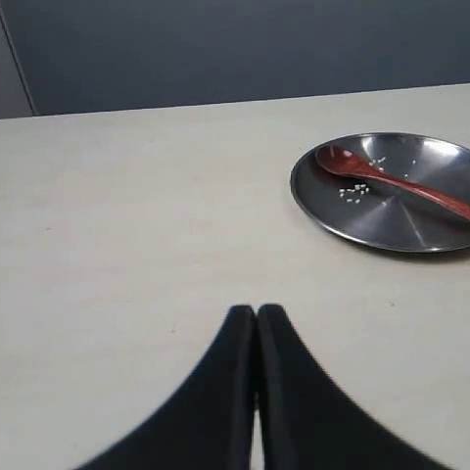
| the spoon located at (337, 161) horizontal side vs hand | right |
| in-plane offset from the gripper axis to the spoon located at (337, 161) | right by 0.089 m, down by 0.053 m |
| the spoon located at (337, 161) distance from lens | 0.500 m |
